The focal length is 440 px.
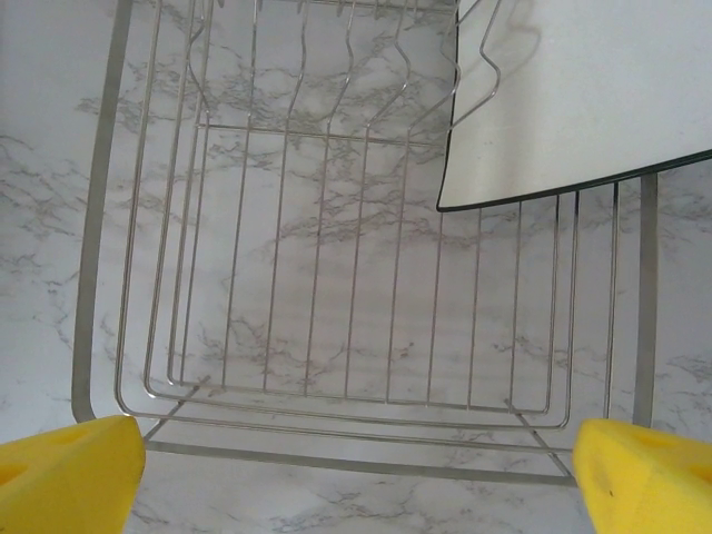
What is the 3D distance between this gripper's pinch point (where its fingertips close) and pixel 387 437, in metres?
0.225

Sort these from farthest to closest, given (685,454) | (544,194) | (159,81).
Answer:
(159,81)
(544,194)
(685,454)

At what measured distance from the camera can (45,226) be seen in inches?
13.83

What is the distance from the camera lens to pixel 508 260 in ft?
1.150

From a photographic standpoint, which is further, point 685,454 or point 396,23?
point 396,23

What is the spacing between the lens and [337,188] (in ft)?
1.162

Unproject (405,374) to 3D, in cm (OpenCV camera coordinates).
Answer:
(3.9, 8.1, 34.4)

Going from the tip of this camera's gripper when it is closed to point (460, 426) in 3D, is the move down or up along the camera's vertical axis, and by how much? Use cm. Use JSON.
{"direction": "down", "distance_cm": 8.6}

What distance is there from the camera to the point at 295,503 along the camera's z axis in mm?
337

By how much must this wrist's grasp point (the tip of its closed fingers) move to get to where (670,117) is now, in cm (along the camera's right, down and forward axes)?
(13.7, -10.3, 9.7)

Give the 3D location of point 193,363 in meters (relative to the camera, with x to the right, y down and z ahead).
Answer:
(-0.128, 0.073, 0.344)

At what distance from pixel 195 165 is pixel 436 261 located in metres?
0.211

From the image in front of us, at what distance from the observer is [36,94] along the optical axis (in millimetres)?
359

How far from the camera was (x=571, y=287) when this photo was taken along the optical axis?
349 mm

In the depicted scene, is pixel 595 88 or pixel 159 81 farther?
pixel 159 81

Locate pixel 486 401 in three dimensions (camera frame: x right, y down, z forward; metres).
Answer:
(0.103, 0.102, 0.343)

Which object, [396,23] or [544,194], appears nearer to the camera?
[544,194]

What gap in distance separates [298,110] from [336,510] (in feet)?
1.047

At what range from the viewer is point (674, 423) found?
0.342 meters

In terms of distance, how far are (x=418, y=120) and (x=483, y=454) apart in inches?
10.67

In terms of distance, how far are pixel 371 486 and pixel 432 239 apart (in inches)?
7.84

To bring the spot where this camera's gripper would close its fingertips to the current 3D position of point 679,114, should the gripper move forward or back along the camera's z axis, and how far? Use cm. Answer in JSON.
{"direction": "forward", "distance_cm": 9.4}

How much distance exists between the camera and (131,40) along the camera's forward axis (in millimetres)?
362

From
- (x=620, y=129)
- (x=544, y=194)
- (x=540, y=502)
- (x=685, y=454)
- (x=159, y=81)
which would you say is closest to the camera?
(x=685, y=454)

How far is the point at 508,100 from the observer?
0.928ft

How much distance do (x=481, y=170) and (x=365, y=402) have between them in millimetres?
193

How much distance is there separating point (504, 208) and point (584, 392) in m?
0.159
